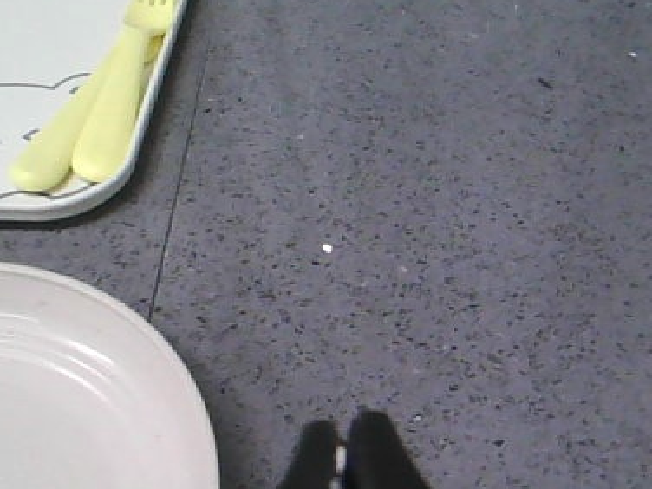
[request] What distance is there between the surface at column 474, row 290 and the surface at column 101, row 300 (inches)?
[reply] 5.4 inches
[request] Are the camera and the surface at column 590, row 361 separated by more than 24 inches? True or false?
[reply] false
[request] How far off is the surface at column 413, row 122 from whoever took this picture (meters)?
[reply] 0.402 meters
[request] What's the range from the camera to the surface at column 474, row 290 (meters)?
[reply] 0.324 meters
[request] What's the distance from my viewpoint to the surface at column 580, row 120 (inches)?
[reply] 15.8 inches
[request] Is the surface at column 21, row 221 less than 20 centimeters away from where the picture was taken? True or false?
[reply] false
